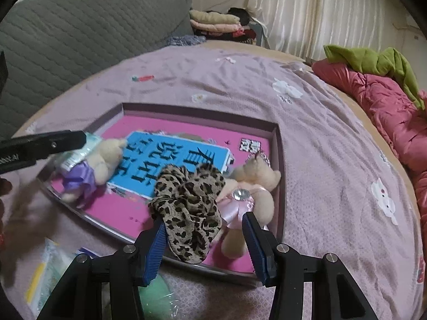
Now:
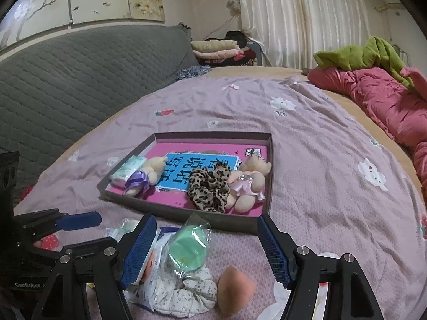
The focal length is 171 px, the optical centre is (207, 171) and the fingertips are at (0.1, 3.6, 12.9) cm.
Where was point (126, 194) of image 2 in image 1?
[62, 199]
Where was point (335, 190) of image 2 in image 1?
[351, 219]
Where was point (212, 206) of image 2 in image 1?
[189, 242]
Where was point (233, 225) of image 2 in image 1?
[218, 275]
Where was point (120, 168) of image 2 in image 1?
[67, 152]
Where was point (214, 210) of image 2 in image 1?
[190, 249]
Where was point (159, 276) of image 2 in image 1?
out of view
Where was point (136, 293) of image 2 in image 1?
out of view
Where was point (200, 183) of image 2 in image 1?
[173, 195]
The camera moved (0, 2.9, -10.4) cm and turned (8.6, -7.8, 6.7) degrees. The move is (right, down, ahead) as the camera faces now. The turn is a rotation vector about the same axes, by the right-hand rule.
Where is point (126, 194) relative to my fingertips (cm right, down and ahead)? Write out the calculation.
Same point in image 1: (62, 199)
Lens distortion: too large to triangulate
Depth ≈ 24.1 cm
Right of the camera ≈ -12.5 cm
Down from the camera ≈ 3.6 cm
From the fingertips = (right, down, depth) − fingertips = (-12.5, 3.6, 24.1) − (0.1, 3.6, 12.9) = (-12.6, 0.0, 11.2) cm
If I closed now, would that point be between the fingertips? no
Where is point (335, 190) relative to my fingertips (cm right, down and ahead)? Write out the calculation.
Same point in image 1: (351, 219)
Lens distortion: too large to triangulate
Depth ≈ 22.3 cm
Right of the camera ≈ 21.1 cm
Down from the camera ≈ 3.3 cm
From the fingertips = (right, down, depth) − fingertips = (21.1, 3.3, 22.3) − (0.1, 3.6, 12.9) = (21.0, -0.3, 9.4) cm
If I closed now, would that point be between the fingertips? no
